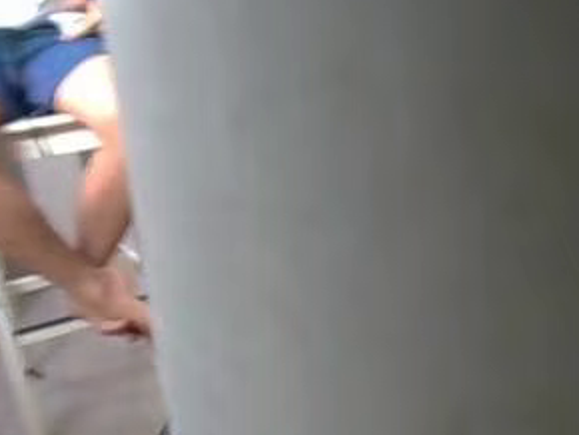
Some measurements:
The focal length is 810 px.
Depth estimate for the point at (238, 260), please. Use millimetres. 54 mm, roughly.
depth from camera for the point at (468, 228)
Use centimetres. 4.7 cm, roughly.
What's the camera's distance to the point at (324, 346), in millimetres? Around 52 mm.
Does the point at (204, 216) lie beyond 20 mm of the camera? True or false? true
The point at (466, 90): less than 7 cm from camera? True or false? true
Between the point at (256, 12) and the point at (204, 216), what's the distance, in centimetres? Somewhere around 1.4 cm.
